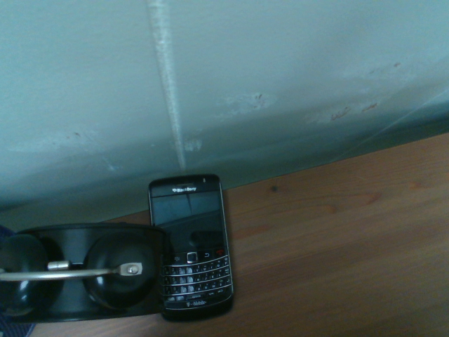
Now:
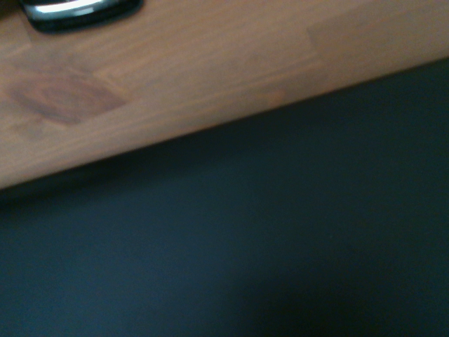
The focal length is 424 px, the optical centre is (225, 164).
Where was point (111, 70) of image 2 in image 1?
out of view
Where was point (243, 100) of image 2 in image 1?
out of view
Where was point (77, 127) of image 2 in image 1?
out of view
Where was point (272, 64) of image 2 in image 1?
out of view
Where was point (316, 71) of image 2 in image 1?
out of view
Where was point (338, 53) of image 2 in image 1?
out of view
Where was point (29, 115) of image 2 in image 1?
out of view
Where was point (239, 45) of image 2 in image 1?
out of view
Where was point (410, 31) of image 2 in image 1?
out of view
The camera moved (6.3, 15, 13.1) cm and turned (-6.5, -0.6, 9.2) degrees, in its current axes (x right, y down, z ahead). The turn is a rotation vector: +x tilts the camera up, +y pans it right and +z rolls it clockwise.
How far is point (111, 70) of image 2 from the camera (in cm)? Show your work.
Match in image 1: out of view, so can't triangulate
Depth ≈ 21.4 cm
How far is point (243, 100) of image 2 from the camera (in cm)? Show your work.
Match in image 1: out of view, so can't triangulate
Depth ≈ 21.5 cm
